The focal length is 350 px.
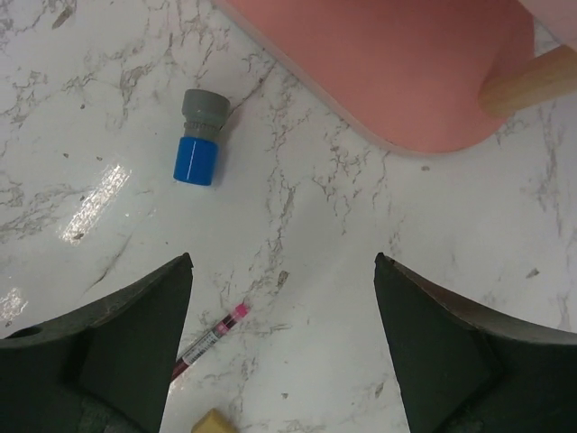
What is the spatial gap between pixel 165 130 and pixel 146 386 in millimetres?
206

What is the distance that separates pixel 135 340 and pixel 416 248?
255 mm

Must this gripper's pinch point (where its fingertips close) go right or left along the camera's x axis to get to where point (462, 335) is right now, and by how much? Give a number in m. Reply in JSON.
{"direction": "right", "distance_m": 0.040}

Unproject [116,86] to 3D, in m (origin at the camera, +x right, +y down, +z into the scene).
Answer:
(-0.126, -0.097, 0.259)

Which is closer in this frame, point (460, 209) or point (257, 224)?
point (257, 224)

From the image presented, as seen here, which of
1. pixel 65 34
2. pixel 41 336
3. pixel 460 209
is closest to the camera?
pixel 41 336

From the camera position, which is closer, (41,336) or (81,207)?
(41,336)

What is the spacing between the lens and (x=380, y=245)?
29.4 cm

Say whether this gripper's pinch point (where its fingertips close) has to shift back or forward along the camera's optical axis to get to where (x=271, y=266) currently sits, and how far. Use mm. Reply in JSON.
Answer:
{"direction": "forward", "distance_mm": 131}

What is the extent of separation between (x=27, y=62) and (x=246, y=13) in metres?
0.160

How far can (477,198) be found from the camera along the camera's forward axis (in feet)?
1.007

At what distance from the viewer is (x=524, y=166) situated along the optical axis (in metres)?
0.314

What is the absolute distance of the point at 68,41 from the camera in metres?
0.253

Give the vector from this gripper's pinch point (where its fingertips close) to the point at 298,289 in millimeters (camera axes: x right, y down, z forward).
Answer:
(12, 37, 135)

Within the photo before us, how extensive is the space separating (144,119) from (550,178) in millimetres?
353

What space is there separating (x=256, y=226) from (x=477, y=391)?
21.9 centimetres

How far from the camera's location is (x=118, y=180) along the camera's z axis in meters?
0.261

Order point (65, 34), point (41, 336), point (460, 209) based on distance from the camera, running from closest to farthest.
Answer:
point (41, 336), point (65, 34), point (460, 209)

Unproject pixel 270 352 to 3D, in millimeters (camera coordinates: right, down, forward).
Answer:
(-13, 108, 282)

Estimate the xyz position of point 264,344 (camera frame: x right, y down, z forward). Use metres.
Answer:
(-0.018, 0.101, 0.281)

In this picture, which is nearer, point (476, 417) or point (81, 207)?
point (476, 417)

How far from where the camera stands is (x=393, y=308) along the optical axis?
0.124 meters

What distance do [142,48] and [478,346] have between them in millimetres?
284

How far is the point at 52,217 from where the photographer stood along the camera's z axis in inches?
10.01

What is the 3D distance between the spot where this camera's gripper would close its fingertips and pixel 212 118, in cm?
13.8

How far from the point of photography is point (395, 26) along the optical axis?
259mm

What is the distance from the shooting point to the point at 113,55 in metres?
0.258
